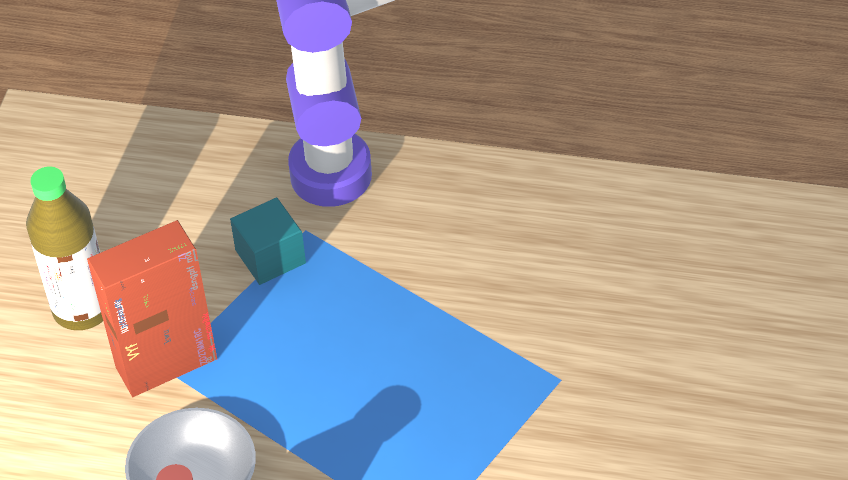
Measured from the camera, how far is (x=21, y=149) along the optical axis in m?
2.029

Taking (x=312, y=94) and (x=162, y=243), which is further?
(x=312, y=94)

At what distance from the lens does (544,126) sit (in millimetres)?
2987

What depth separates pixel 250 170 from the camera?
2001mm

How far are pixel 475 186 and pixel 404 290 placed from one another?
0.498 ft

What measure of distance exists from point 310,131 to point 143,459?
36.0 centimetres

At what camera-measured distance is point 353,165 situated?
1.954 metres

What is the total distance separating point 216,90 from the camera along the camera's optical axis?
10.031ft

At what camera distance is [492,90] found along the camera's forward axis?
9.971 feet

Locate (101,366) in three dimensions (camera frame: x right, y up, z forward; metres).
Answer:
(-0.309, -0.121, 1.847)

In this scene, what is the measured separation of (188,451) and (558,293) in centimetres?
39.3

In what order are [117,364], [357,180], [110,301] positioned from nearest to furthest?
[110,301] → [117,364] → [357,180]

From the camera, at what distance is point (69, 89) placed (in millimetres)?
3069

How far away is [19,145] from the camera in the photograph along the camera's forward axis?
2.033m

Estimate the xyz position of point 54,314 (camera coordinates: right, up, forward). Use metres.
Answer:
(-0.359, -0.072, 1.873)

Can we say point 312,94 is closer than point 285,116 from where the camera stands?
Yes

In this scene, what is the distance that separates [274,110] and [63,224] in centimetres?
127.7
